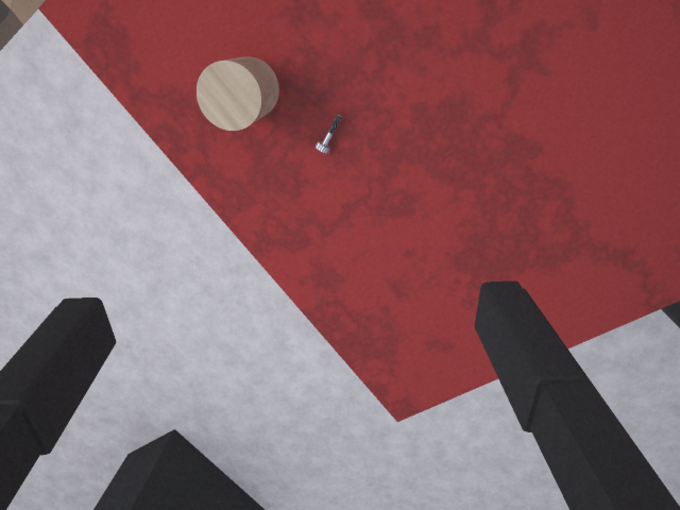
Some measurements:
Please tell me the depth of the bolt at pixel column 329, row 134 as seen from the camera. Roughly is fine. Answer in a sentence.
Along the camera's viewing axis, the bolt at pixel column 329, row 134 is 363 mm out.
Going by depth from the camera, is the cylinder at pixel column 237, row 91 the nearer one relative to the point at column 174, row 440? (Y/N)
Y
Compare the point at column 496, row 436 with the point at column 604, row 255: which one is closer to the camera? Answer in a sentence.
Of the point at column 496, row 436 and the point at column 604, row 255, the camera is closer to the point at column 604, row 255.
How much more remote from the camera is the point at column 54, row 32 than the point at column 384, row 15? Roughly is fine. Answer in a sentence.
Subtracting the depth of the point at column 384, row 15 from that of the point at column 54, row 32 gives 786 mm.
